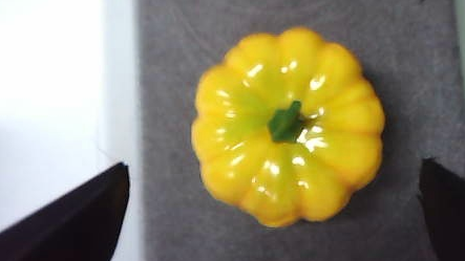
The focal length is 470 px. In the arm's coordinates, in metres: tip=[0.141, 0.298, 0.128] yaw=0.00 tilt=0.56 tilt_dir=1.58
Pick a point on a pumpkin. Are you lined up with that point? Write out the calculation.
Pumpkin: pixel (288, 124)
Where the gripper would land: (276, 170)
Error right in the image ≈ 0.004 m
Error up in the image ≈ 0.016 m
Image right, in the arm's axes = (cos(yaw), sin(yaw)) = (cos(0.00), sin(0.00)) = (1.000, 0.000)
Image up, in the arm's axes = (-sin(yaw), cos(yaw)) = (0.000, 1.000)
Move = error right · image right + error up · image up = 0.004 · (1.000, 0.000) + 0.016 · (0.000, 1.000) = (0.004, 0.016) m
Goal = tip + move = (0.141, 0.298) + (0.004, 0.016) = (0.145, 0.314) m
Length of the move = √(0.004² + 0.016²) = 0.016 m
Lined up (within 0.02 m)? 0.016 < 0.02, so yes
